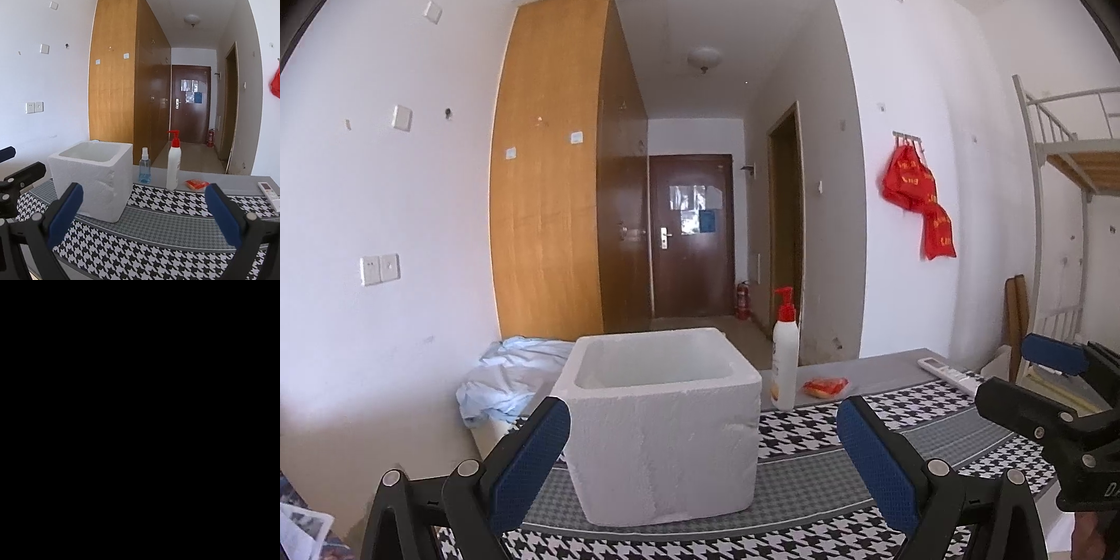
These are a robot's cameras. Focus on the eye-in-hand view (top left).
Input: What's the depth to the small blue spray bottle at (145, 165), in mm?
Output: The distance between the lens and the small blue spray bottle at (145, 165) is 524 mm.
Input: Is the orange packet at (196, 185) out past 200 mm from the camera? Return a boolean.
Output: True
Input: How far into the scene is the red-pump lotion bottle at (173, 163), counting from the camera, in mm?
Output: Relative to the camera, the red-pump lotion bottle at (173, 163) sits at a depth of 457 mm.
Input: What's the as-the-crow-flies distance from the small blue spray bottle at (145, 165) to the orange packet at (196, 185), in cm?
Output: In the real scene, the small blue spray bottle at (145, 165) and the orange packet at (196, 185) are separated by 19.2 cm, point to point.
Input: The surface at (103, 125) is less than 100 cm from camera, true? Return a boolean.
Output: False
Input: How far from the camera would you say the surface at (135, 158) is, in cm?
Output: Measured from the camera, the surface at (135, 158) is 172.8 cm away.
